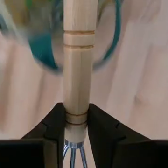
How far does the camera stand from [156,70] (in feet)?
0.958

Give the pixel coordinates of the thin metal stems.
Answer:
(73, 151)

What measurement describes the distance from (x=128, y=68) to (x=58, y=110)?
22.9 centimetres

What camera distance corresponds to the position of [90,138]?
0.296 ft

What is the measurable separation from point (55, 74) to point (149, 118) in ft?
0.641

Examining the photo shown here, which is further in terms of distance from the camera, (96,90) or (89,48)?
(96,90)

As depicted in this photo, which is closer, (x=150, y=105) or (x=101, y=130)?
(x=101, y=130)

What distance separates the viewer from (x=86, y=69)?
0.086m

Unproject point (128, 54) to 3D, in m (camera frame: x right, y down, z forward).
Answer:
(0.079, -0.054, 0.292)

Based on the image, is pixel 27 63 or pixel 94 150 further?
pixel 27 63

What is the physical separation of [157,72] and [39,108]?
23.2 cm

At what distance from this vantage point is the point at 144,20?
28.8 cm

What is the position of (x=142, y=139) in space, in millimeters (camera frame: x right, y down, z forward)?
(22, 22, 61)

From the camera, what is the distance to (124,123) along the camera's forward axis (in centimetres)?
29.8

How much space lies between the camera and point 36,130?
0.064m

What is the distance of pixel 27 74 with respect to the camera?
0.975 ft

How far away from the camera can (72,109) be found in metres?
0.093

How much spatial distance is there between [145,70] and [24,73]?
0.765 feet
